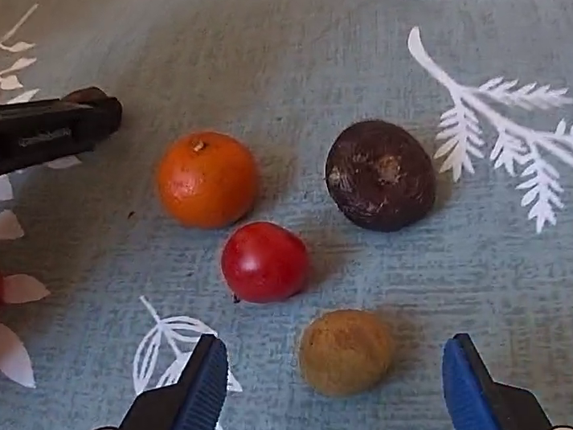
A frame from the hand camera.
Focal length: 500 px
- Would you mind estimating how wide the red fruit located at column 266, row 259 is in inches?
- 1.1 in
- Do you know how wide the tan-brown round fruit located at column 346, row 346 is in inches?
- 1.1 in
- I'm trying to figure out if the red fruit located at column 266, row 259 or the tan-brown round fruit located at column 346, row 346 is closer to the camera. Which?
- the tan-brown round fruit
